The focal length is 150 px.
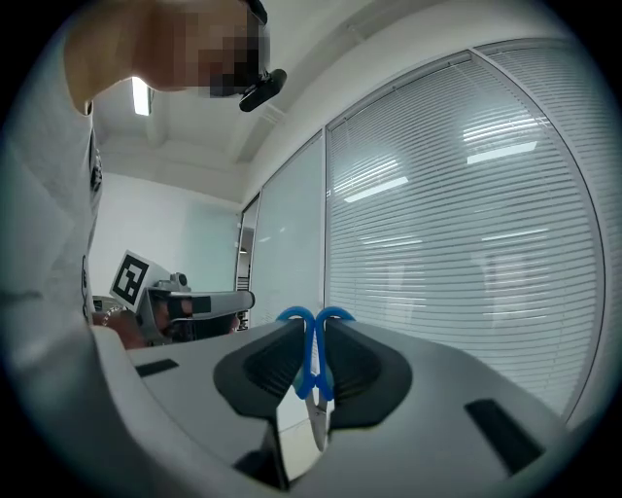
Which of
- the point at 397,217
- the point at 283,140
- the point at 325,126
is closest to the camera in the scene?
the point at 397,217

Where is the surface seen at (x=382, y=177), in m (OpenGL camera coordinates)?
(0.309, 0.303, -0.577)

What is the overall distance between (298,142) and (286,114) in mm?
1034

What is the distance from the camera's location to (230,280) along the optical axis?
2.066m

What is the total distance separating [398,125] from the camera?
52.5 centimetres

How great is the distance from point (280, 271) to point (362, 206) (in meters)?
0.721

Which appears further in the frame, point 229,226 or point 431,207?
point 229,226

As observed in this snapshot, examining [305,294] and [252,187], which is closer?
[305,294]

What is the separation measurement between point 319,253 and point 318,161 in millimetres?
629

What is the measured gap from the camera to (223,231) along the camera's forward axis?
208.4cm

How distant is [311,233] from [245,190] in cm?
210.8

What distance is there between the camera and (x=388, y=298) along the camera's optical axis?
0.484 meters

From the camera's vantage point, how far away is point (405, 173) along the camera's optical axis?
1.632 ft

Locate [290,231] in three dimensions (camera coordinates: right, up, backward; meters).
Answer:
(-0.157, 0.108, -1.028)

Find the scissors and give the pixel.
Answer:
(313, 363)

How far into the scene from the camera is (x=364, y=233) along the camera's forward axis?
1.984 feet

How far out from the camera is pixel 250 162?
2519 millimetres

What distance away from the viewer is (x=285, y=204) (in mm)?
1156
